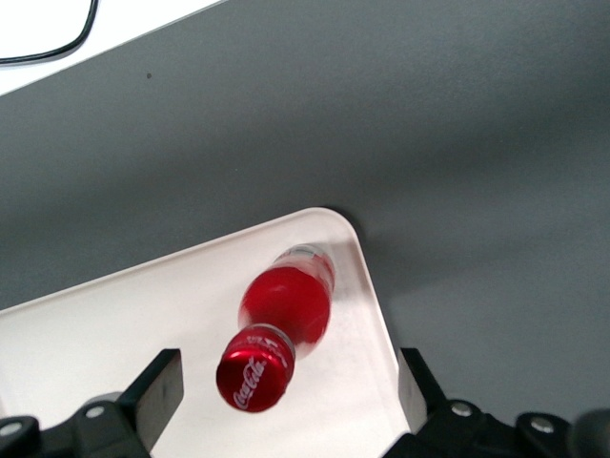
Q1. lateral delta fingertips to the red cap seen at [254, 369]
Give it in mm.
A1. left: 11mm

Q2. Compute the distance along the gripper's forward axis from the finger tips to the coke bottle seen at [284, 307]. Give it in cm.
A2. about 3.1cm

